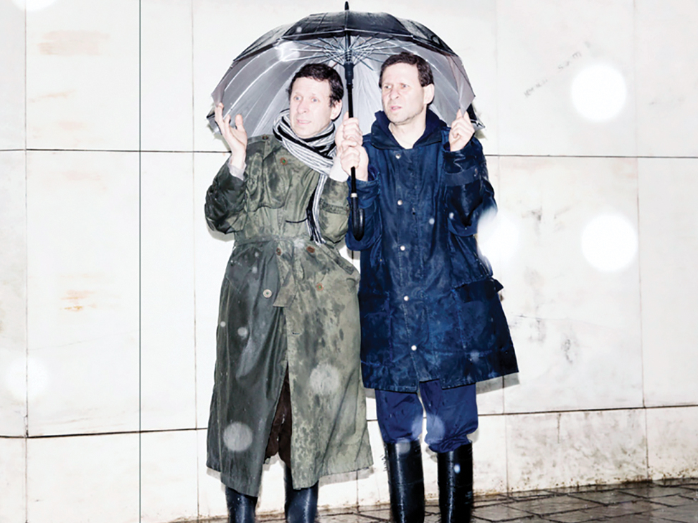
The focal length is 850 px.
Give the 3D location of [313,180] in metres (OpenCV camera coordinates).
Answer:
(-0.17, -0.37, 3.92)

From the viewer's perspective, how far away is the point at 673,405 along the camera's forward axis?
6428 millimetres

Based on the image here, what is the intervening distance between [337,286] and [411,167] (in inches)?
25.9

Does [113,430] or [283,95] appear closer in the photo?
[283,95]

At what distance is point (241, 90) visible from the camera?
13.6ft

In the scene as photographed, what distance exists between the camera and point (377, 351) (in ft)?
12.9

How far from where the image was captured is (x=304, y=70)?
3.95m

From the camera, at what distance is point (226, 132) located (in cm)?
381

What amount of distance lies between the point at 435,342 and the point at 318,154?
39.8 inches

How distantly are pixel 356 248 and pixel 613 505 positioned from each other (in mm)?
2867

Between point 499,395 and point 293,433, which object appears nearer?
point 293,433

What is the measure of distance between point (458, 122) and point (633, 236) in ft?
10.1

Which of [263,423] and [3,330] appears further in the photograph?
[3,330]

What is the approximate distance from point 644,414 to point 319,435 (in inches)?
138

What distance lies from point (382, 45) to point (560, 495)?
349cm

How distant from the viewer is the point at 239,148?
12.3 feet

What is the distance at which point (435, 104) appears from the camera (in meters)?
4.37

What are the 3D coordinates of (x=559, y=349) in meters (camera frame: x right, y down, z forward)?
(1.52, 0.64, 6.23)

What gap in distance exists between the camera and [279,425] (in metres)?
3.83

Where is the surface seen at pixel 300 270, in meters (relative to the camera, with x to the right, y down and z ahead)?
(-0.22, 0.04, 3.82)

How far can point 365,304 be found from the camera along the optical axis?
3.99 meters
